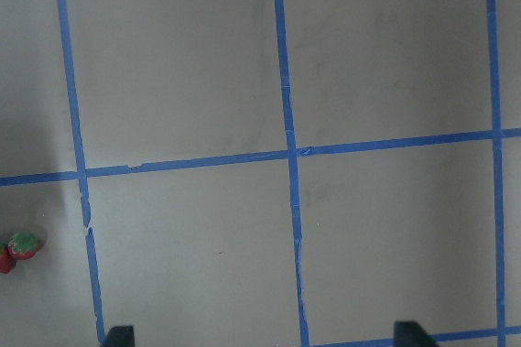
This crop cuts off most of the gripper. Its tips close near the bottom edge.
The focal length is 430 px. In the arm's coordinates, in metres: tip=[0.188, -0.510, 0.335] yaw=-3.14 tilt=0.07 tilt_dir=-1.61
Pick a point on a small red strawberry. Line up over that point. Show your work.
Small red strawberry: pixel (3, 264)
Going straight down, the gripper lands at: (242, 221)
Error right in the image ≈ -0.272 m
Error up in the image ≈ -0.040 m
Image right, in the arm's axes = (cos(yaw), sin(yaw)) = (cos(-3.14), sin(-3.14)) = (-1.000, -0.002)
Image up, in the arm's axes = (-sin(yaw), cos(yaw)) = (0.002, -1.000)
Move = error right · image right + error up · image up = -0.272 · (-1.000, -0.002) + (-0.040) · (0.002, -1.000) = (0.272, 0.041) m
Target = tip + move = (0.188, -0.510) + (0.272, 0.041) = (0.460, -0.469) m
Distance to move = √(0.272² + 0.041²) = 0.275 m
Already lined up (within 0.02 m)? 0.275 ≥ 0.02, so no
